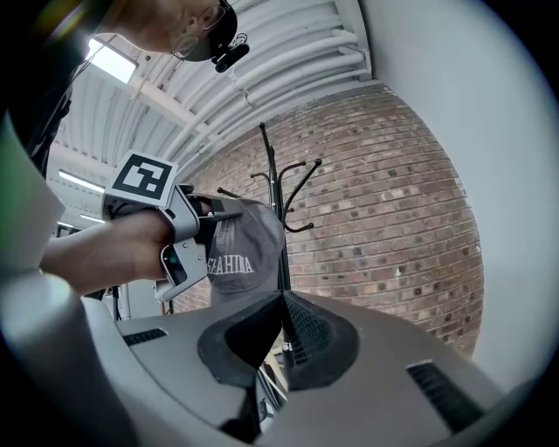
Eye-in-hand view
I want the one farther from the camera, the cap at x=238, y=253 or point x=348, y=179. Answer in JSON.
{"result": "point x=348, y=179"}
Camera distance of point x=196, y=131, in metres? Answer in JSON.
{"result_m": 1.118}
In terms of depth, which comes first from the camera: point x=293, y=159 or point x=191, y=244? Answer in JSON.
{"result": "point x=191, y=244"}
Please report how much more distance separates the camera from point x=350, y=143 than from point x=352, y=262. Answer in metres. Answer in JSON.
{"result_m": 0.125}
